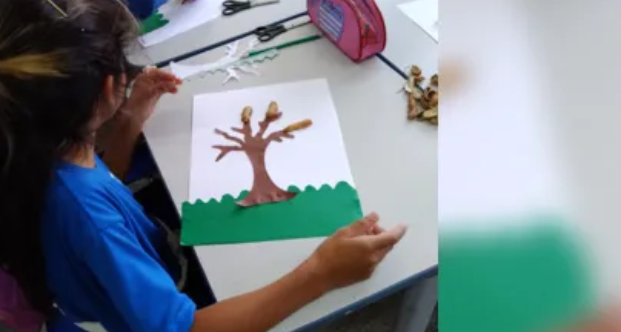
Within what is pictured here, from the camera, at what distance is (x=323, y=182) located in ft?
3.26

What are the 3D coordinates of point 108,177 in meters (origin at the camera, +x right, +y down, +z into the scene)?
(-0.29, 0.02, 0.89)

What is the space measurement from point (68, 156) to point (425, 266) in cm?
50

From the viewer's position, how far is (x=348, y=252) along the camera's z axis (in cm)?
86

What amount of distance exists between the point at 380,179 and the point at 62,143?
0.47m

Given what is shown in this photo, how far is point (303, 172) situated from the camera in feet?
3.31

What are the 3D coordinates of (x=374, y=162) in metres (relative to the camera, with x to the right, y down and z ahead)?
(0.10, -0.01, 1.03)

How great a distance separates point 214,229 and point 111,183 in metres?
0.16

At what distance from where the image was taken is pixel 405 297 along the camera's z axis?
1.07 metres

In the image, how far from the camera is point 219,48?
133 cm

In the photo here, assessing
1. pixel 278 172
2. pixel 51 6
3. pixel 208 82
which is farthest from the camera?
pixel 208 82

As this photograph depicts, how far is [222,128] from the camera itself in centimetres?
111

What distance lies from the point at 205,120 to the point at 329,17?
1.13 ft

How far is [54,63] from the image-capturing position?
31.4 inches

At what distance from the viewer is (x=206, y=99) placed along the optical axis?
1.18 metres

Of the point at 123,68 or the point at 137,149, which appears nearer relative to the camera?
the point at 123,68

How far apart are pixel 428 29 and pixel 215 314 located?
74cm

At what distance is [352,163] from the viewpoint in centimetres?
103

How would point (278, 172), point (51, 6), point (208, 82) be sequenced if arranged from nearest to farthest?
point (51, 6) → point (278, 172) → point (208, 82)

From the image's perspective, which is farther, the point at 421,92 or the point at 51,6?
the point at 421,92

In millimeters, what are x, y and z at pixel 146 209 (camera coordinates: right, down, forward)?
(-318, 87, 1230)

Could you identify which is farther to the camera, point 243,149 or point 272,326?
point 243,149

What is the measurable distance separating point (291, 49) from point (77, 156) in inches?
22.5
